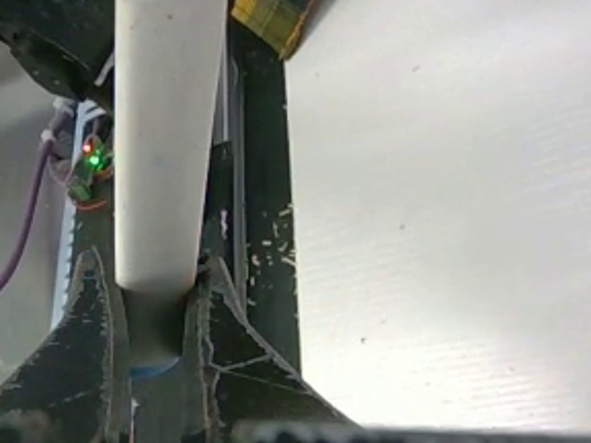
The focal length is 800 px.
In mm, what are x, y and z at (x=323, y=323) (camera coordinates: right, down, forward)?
(12, 49, 403)

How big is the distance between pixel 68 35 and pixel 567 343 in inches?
10.74

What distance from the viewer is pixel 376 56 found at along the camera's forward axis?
455mm

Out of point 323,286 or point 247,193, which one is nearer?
point 323,286

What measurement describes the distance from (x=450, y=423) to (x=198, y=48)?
29.6 cm

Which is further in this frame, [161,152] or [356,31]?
[356,31]

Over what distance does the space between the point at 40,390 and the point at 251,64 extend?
0.435 meters

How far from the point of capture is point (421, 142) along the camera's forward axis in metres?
0.418

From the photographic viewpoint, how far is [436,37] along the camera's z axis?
441 millimetres

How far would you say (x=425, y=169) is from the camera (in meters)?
0.411

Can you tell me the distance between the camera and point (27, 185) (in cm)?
55.3

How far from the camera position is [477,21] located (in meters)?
0.432

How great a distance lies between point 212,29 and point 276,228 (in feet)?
1.168

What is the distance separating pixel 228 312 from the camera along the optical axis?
0.112 metres

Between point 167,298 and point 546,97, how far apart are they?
0.316 meters

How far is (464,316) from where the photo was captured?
0.372 meters

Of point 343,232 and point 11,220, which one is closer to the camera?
point 343,232

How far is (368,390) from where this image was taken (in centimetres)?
37.8

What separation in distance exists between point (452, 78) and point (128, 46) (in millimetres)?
356

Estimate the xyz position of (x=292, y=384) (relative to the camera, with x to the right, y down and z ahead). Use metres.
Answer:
(-0.001, 0.018, 0.089)

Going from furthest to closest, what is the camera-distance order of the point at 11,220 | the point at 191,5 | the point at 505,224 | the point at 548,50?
1. the point at 11,220
2. the point at 548,50
3. the point at 505,224
4. the point at 191,5

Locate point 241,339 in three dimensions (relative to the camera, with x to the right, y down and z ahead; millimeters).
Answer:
(-7, 15, 102)

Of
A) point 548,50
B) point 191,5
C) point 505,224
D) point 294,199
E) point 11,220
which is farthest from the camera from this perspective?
point 11,220
